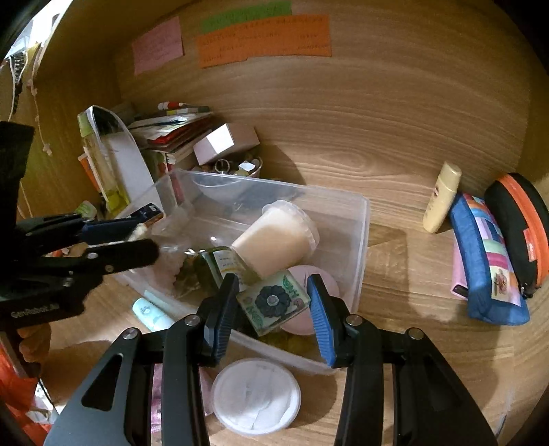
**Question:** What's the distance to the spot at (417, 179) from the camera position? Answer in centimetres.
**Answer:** 25.3

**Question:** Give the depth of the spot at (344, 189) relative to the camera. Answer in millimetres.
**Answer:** 317

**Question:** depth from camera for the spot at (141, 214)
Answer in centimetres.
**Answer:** 19.5

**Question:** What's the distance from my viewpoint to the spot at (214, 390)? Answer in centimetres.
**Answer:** 11.9

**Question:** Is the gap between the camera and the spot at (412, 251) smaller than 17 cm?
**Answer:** Nope

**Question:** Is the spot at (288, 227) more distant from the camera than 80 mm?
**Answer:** Yep

